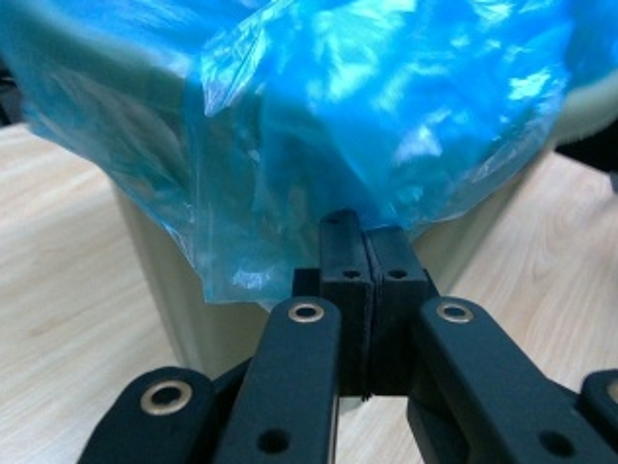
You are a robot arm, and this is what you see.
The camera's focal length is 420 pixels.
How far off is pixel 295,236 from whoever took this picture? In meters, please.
around 0.121m
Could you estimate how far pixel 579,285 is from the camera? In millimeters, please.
around 335mm
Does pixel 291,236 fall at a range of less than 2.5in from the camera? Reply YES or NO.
NO
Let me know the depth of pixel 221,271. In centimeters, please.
around 13.4cm
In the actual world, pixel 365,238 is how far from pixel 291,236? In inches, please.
around 1.1in
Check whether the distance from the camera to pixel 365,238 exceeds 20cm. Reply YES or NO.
NO
